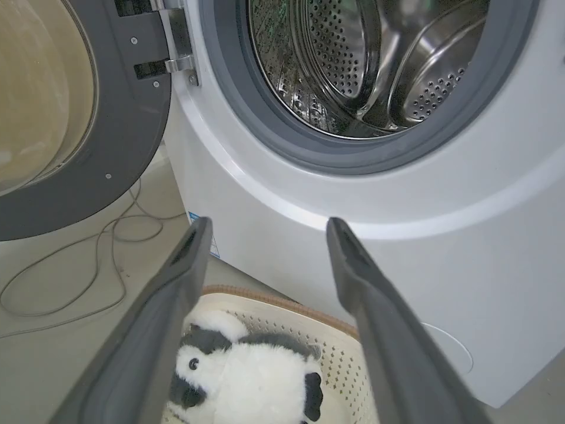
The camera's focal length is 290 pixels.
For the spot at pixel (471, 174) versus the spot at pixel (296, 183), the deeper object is the spot at pixel (296, 183).
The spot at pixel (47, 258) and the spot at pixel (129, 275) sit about 10.6 inches from each other.
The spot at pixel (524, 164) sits 9.9 inches from the camera.
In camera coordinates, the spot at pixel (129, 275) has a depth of 26.3 inches.
